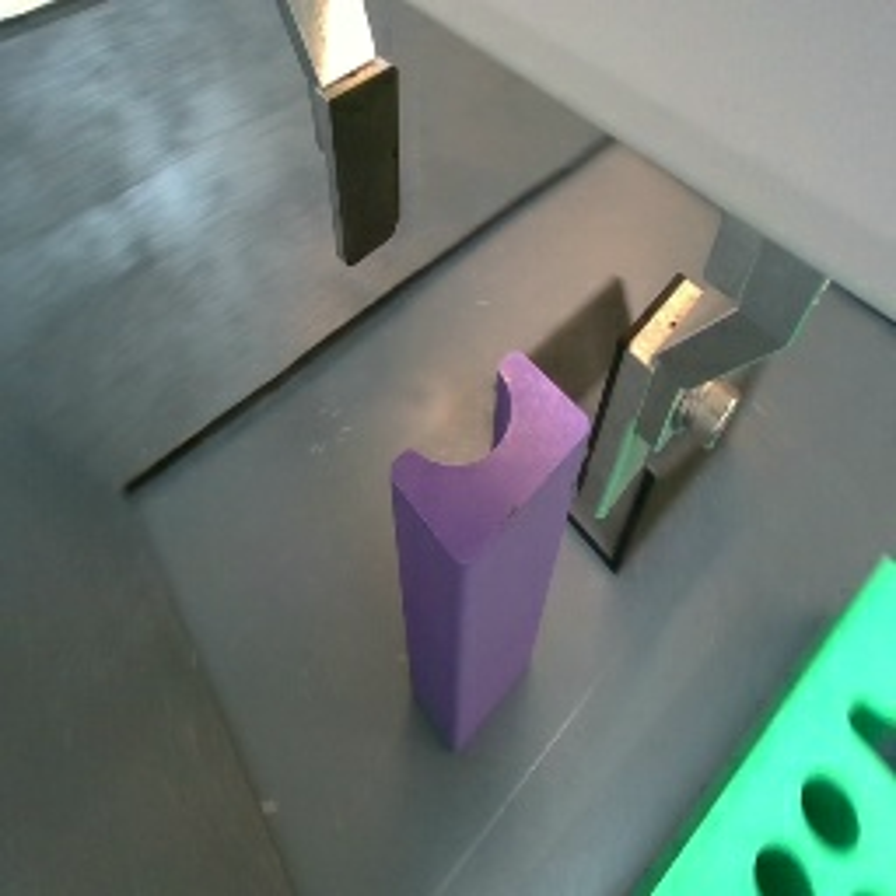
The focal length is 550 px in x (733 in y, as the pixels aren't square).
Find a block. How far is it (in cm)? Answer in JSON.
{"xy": [477, 544], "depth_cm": 15.8}
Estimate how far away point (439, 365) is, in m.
0.394
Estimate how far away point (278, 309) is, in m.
0.378
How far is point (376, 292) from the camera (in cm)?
41.0
